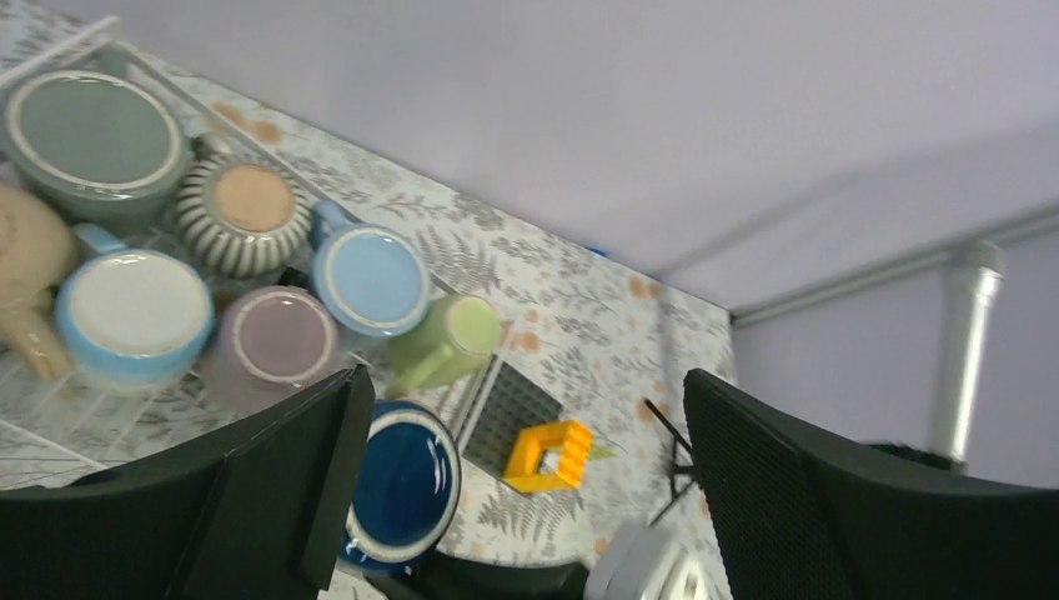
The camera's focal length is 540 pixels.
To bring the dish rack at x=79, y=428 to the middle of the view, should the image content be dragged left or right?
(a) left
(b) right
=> b
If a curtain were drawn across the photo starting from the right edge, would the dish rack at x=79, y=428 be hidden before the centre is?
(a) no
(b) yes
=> a
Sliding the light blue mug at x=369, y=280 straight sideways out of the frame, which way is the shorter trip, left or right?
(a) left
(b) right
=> a
